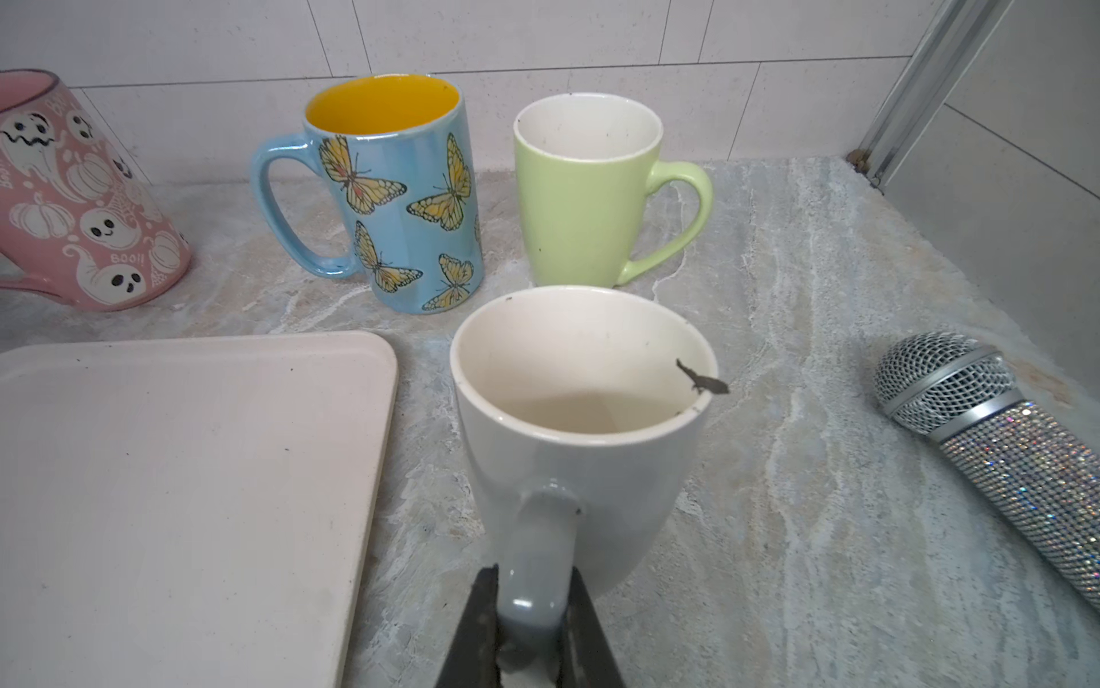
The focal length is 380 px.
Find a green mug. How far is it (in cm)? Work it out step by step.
Position in the image: (590, 170)
Edge pixels: (519, 197), (709, 177)
Size in the image = √((709 - 519)² + (197 - 177)²) = 191 px
True size ≈ 10.6 cm
Depth = focal length · true size / size in the image = 380 · 10.6 / 191 = 21.1 cm
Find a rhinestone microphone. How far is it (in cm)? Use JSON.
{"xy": [945, 383], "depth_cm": 18.7}
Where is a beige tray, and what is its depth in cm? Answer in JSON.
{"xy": [192, 457], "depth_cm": 21.5}
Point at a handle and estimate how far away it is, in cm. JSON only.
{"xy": [689, 173], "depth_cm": 20.7}
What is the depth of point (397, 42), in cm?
34.5
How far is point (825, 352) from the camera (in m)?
0.253
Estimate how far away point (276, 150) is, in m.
0.214
